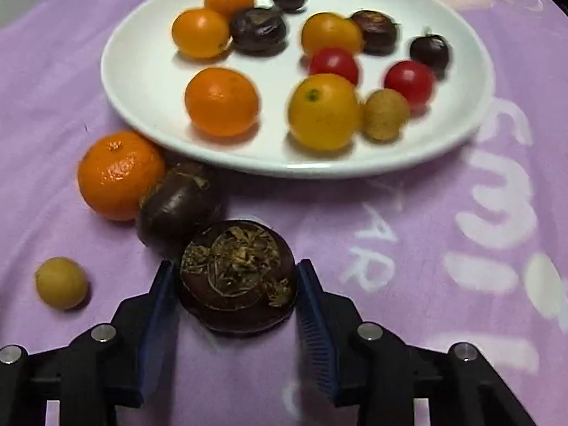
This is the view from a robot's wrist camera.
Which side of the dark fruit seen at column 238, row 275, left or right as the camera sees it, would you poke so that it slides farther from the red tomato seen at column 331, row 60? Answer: right
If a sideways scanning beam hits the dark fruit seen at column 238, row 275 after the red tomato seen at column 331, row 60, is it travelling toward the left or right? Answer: left
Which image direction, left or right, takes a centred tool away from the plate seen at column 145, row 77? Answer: right
